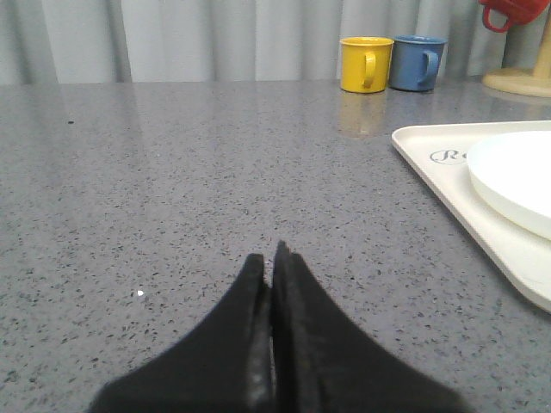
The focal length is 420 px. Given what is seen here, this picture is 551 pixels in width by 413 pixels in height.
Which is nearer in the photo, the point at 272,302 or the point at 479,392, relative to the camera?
the point at 272,302

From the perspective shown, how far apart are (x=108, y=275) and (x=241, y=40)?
52.8 cm

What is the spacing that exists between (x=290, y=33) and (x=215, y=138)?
30.8 centimetres

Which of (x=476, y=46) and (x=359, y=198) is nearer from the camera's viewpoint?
(x=359, y=198)

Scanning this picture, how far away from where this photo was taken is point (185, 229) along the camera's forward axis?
281 mm

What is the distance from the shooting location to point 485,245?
24.4 cm

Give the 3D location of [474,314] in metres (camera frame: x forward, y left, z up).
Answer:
(0.207, -0.096, -0.062)

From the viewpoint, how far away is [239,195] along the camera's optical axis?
12.71 inches

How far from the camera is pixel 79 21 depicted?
64.3 centimetres

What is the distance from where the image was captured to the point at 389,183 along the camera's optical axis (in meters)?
0.339

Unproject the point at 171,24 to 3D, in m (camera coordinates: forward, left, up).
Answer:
(0.650, 0.160, 0.249)

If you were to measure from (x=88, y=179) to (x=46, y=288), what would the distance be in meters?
0.143

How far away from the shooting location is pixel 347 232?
274 mm

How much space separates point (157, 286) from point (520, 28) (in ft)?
2.378

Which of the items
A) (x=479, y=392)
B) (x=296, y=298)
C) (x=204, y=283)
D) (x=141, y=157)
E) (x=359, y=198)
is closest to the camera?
(x=296, y=298)

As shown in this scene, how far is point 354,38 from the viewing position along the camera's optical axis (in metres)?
0.638

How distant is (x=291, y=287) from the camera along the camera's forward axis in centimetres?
9.6

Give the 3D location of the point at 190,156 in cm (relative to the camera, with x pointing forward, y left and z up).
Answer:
(39.8, 8.1, 2.9)

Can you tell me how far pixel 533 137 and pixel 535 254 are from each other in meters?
0.166

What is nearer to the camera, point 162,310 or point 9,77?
point 162,310

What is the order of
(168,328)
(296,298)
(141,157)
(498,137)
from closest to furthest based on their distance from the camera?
1. (296,298)
2. (168,328)
3. (498,137)
4. (141,157)

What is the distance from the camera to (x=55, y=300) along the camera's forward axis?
21.9cm

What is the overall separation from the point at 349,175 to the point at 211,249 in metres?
0.148
